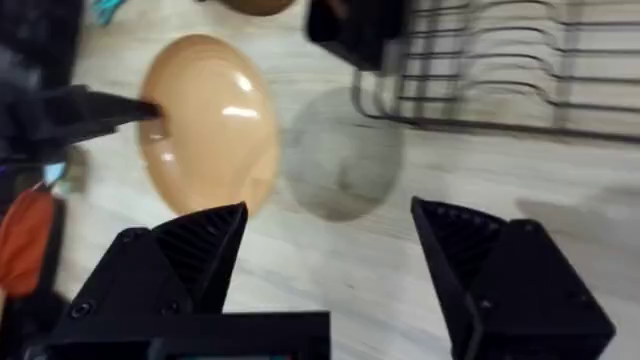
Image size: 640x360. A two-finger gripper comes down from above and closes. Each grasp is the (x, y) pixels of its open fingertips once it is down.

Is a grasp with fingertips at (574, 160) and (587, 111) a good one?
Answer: No

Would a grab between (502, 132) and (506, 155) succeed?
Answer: No

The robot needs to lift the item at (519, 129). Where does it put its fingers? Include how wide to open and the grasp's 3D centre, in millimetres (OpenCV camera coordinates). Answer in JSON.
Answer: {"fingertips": [[522, 143], [524, 118]], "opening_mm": 28, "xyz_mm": [213, -47, 391]}

